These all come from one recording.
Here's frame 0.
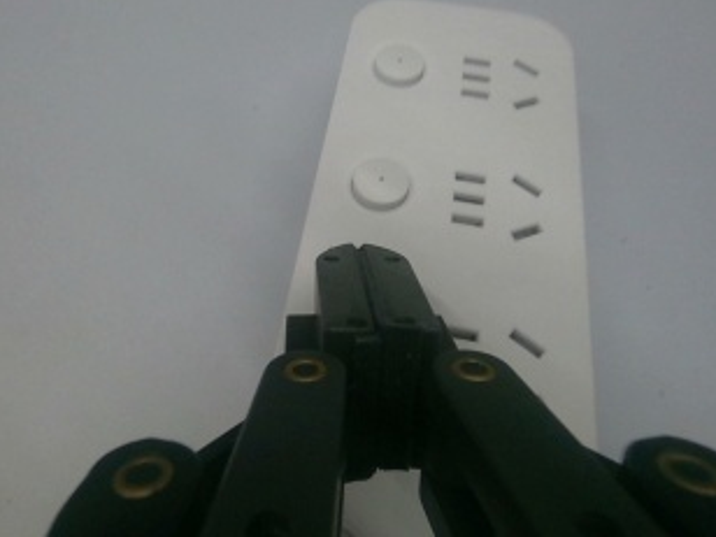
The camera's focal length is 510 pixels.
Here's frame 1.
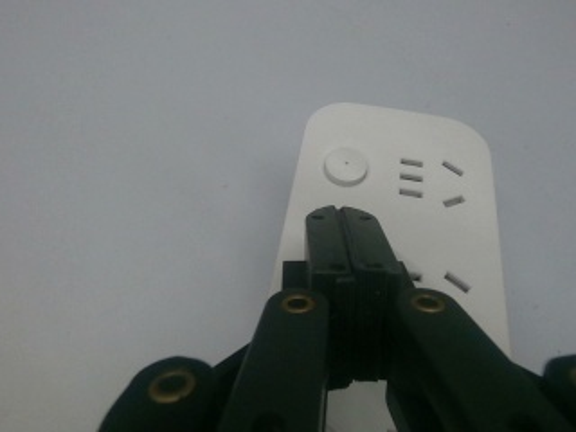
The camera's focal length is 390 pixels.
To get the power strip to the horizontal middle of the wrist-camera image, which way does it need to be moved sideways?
Left.

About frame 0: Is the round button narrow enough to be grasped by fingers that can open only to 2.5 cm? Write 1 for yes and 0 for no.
1

